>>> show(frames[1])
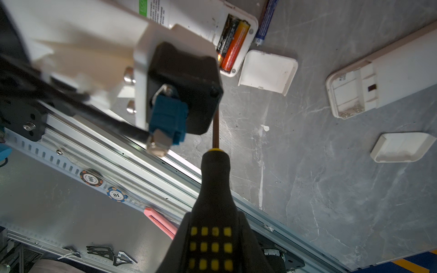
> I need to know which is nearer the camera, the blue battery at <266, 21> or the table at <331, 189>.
the blue battery
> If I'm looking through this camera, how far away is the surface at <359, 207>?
~27.4 cm
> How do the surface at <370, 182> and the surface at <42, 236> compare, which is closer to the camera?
the surface at <370, 182>
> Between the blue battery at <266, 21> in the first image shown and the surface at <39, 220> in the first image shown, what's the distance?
~63.6 cm
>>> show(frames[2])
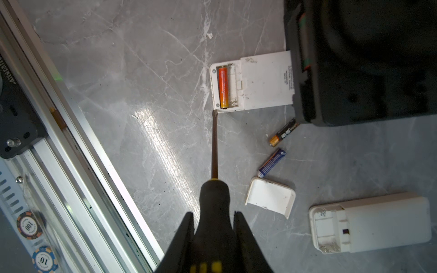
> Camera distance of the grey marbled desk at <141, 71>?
~20.0 cm
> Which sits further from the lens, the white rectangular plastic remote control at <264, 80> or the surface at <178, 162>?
the surface at <178, 162>
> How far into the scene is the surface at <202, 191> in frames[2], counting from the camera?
~9.5 cm
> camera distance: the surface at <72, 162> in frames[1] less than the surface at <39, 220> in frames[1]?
yes
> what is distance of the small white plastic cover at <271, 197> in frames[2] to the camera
~20.1 cm
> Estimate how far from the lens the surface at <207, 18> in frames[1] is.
~14.2 cm
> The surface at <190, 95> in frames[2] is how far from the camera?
~19.8 cm
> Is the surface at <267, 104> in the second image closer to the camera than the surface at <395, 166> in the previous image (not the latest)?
yes
